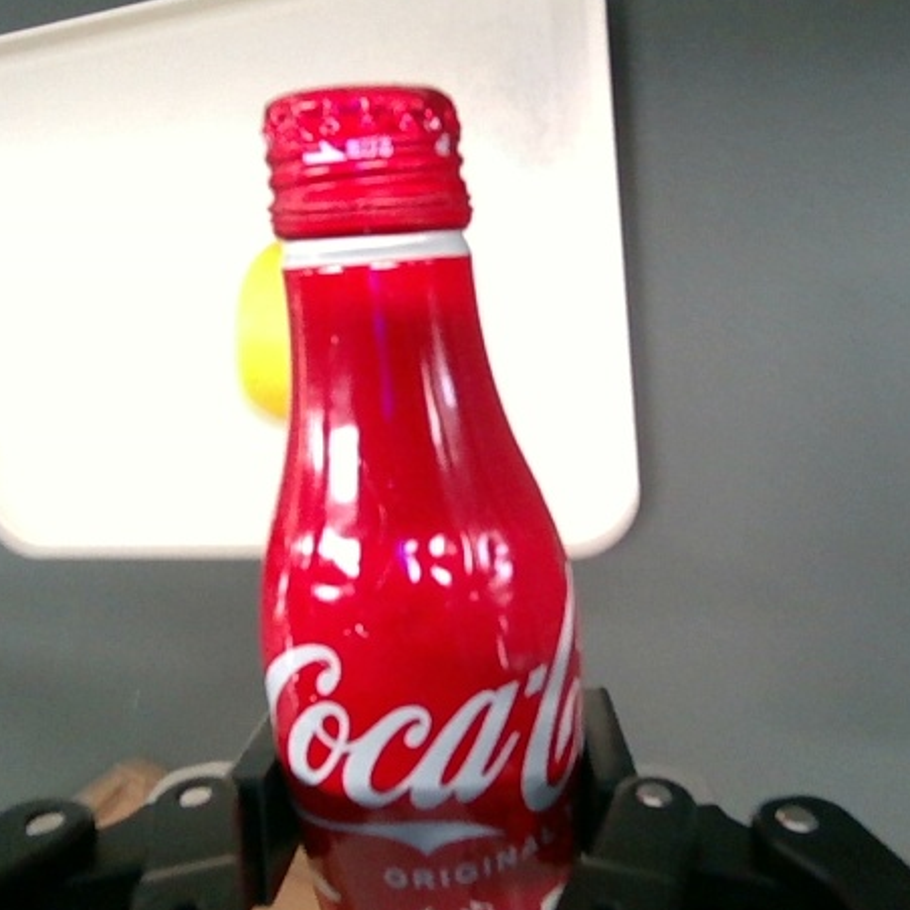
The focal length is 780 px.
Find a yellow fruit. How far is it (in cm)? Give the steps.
Pixel: (259, 335)
Edges: (257, 257), (265, 415)
Apparent span = sqrt((265 - 257)^2 + (415 - 257)^2) = 158 px
Actual span ≈ 6.8 cm
Depth = focal length * actual span / apparent span = 780 * 6.8 / 158 = 33.6 cm
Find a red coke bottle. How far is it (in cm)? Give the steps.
Pixel: (412, 578)
Edges: (273, 524), (547, 509)
Apparent span = sqrt((547 - 273)^2 + (524 - 509)^2) = 274 px
Actual span ≈ 3.7 cm
Depth = focal length * actual span / apparent span = 780 * 3.7 / 274 = 10.5 cm
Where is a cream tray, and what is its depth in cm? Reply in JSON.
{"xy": [73, 237], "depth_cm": 40.2}
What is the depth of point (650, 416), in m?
0.354
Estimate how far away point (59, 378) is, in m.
0.426
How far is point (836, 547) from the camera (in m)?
0.347
